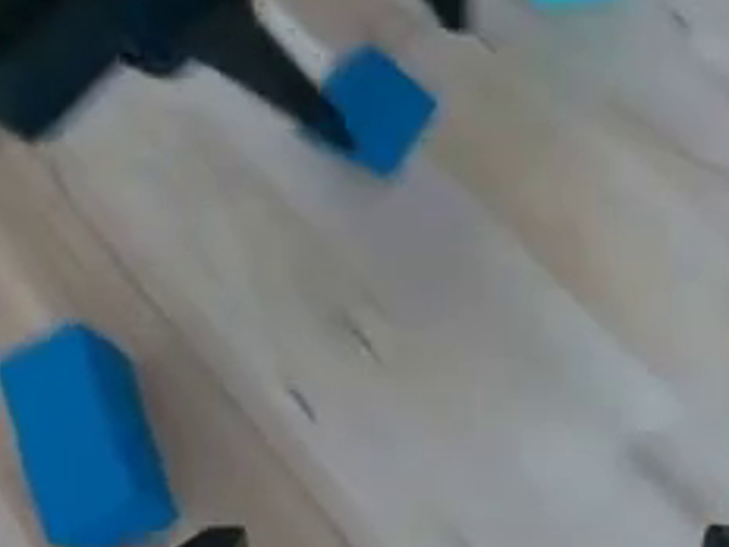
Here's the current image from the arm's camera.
| width (the dark blue block seen at x=375, y=92) | 3.4 cm |
| viewer distance to the dark blue block seen at x=375, y=92 | 31.6 cm |
